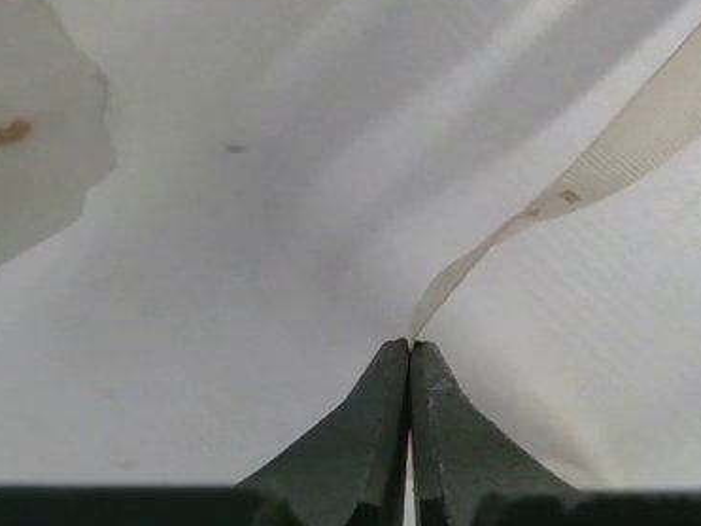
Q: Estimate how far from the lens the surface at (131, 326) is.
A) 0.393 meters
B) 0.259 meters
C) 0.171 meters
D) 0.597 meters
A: B
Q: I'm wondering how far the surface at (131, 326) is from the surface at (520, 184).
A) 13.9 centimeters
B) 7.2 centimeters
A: A
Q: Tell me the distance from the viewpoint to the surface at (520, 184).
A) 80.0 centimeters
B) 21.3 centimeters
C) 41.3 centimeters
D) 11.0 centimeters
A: B
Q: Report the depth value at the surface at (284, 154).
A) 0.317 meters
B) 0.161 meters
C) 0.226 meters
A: C
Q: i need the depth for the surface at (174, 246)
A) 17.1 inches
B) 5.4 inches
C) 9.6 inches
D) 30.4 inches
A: C
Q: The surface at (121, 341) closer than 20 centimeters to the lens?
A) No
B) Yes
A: A
